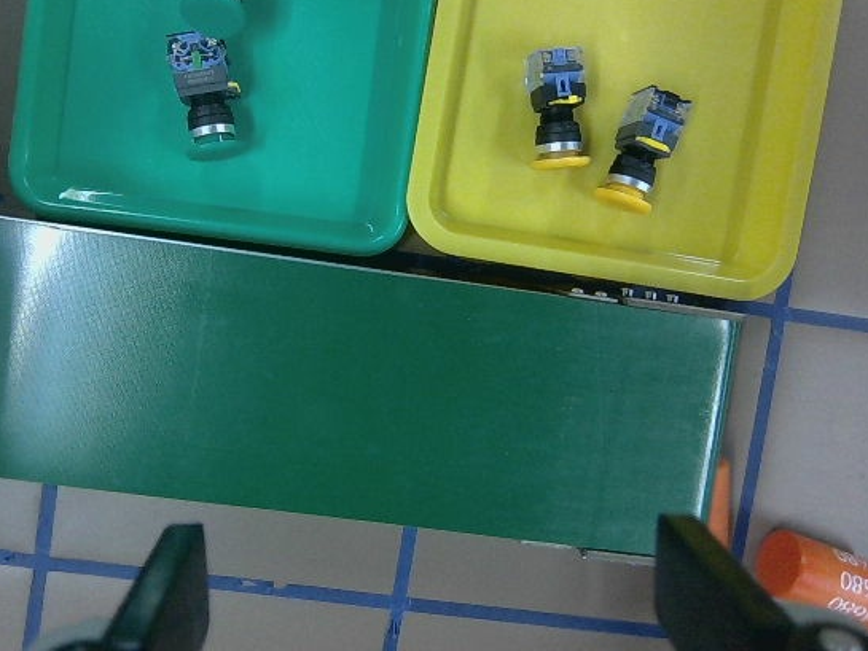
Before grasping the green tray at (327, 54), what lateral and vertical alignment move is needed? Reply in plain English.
Needs 4.2 cm to the left and 16.3 cm up to point at the green tray at (327, 54).
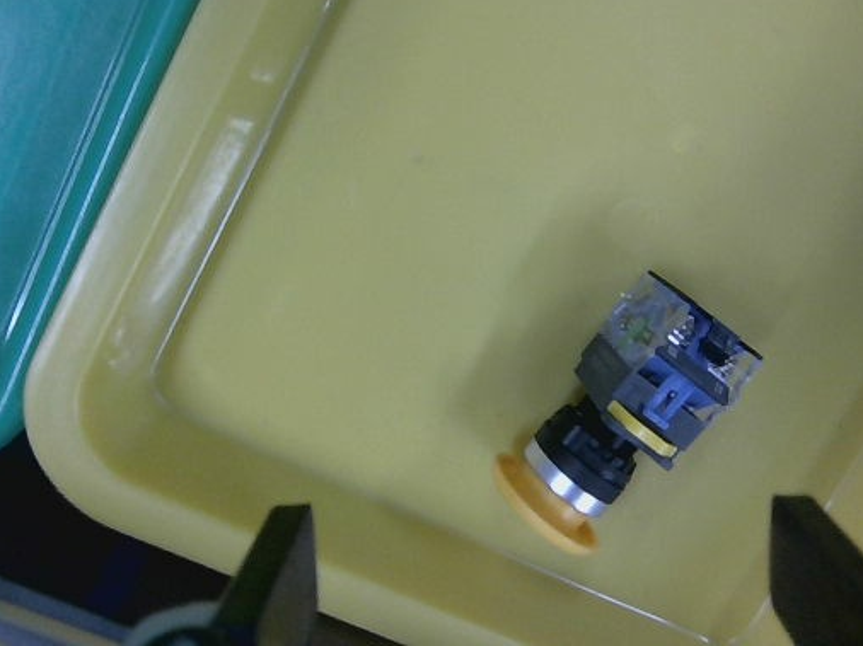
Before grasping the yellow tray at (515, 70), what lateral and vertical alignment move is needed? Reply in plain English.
Needs 0.2 cm to the left and 9.7 cm up to point at the yellow tray at (515, 70).
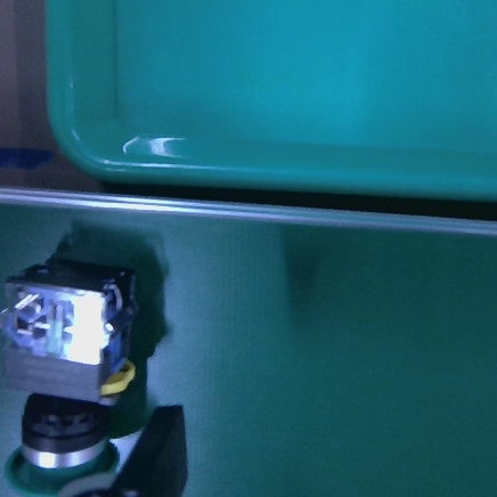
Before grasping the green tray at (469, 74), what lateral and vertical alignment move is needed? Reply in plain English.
Needs 6.4 cm to the right and 11.6 cm up to point at the green tray at (469, 74).
